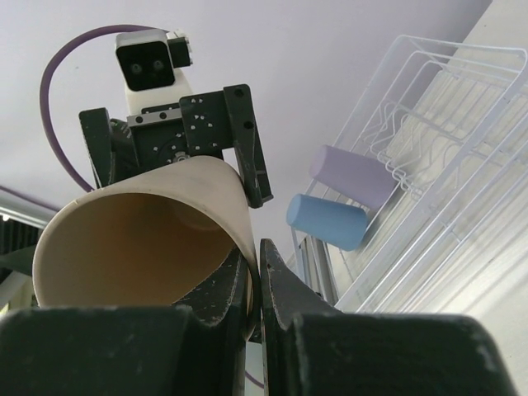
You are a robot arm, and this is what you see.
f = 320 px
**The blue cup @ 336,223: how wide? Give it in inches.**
2.8in

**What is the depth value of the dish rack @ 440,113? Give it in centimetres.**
53.6cm

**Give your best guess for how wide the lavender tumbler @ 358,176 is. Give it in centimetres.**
7.0cm

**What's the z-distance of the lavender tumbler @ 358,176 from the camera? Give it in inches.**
21.0in

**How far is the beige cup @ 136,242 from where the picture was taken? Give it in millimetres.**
171mm

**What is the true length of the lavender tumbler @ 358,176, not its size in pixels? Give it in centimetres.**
14.1cm

